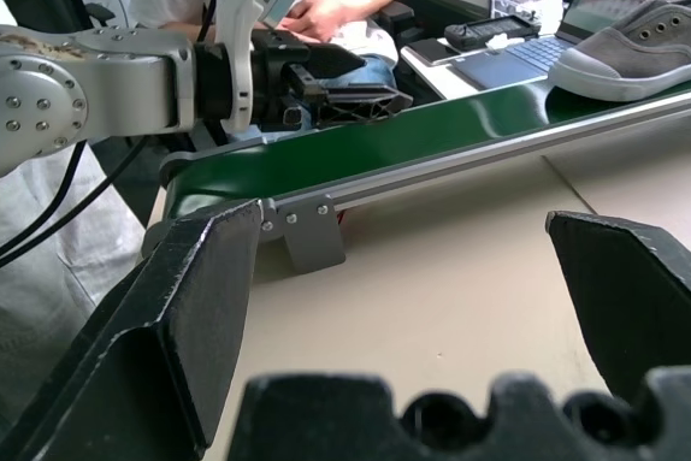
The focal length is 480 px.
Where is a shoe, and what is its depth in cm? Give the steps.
Pixel: (672, 43)
Edges: (636, 9), (666, 88)
Size in the image = sqrt((666 - 636)**2 + (88 - 9)**2) = 85 px
Actual size ~ 7.0 cm
Distance = focal length * actual size / size in the image = 480 * 7.0 / 85 = 39.5 cm
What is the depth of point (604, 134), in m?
0.37
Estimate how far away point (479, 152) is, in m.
0.34
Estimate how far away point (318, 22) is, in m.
0.89
